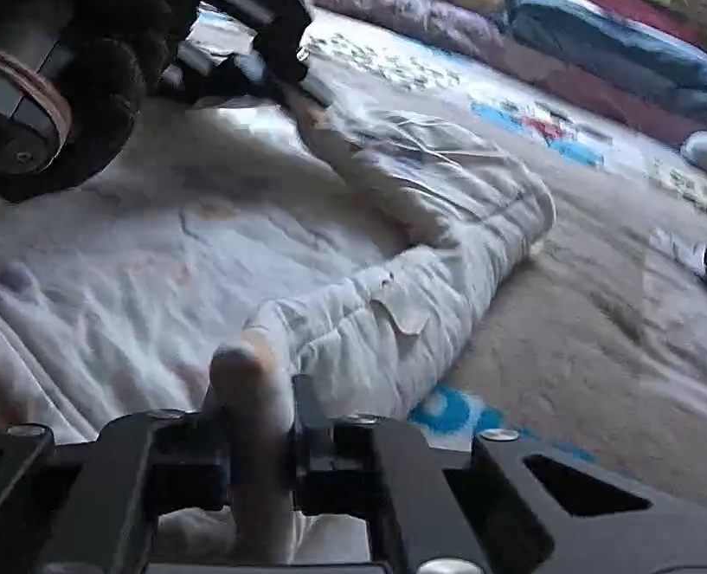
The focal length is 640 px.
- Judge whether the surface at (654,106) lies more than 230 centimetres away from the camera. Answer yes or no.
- No
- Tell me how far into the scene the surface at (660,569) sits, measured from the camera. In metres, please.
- Close to 0.060 metres.
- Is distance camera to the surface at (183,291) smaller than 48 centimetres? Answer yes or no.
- Yes
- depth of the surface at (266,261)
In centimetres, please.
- I'd estimate 26.9 centimetres.
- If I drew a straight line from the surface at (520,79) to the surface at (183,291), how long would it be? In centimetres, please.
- Roughly 119.7 centimetres in a straight line.
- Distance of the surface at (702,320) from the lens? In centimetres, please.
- Maybe 39.7 centimetres.
